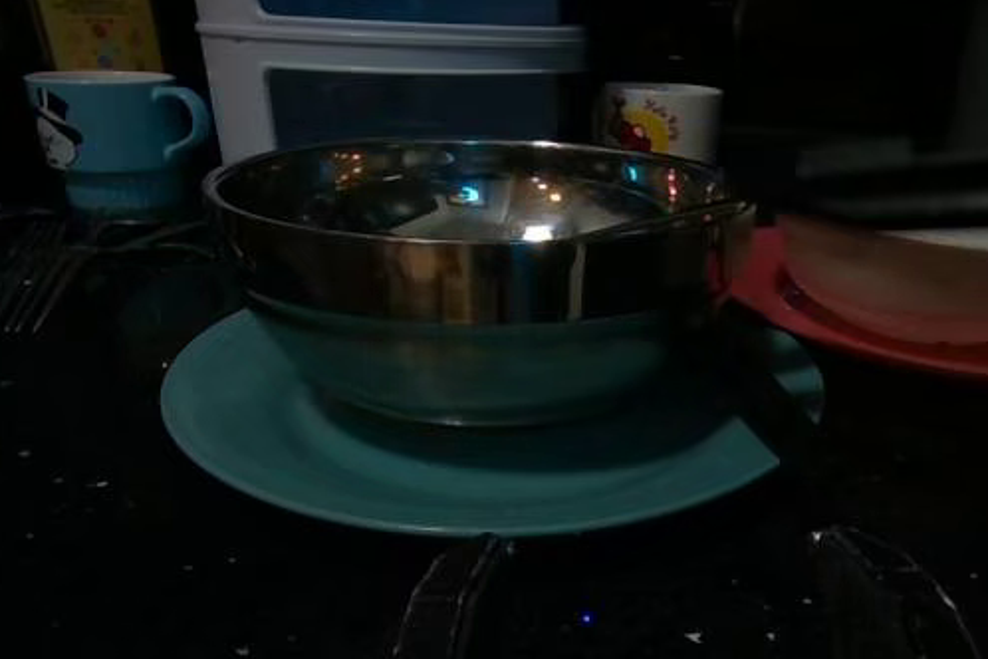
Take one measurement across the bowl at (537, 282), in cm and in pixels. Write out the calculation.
Physical size ≈ 12.6 cm
Endpoints: (243, 282), (707, 282)
Size in the image = 707 - 243 = 464 px
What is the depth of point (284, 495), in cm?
20.4
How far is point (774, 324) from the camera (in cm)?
32.6
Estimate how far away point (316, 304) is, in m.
0.21
